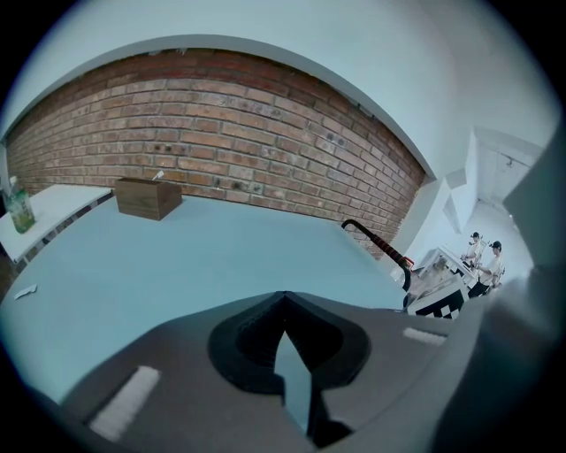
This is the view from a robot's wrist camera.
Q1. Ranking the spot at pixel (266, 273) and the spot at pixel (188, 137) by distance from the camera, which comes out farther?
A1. the spot at pixel (188, 137)

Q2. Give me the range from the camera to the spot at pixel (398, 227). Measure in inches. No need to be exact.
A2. roughly 42 inches

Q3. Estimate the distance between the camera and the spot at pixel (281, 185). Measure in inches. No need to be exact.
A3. roughly 25 inches

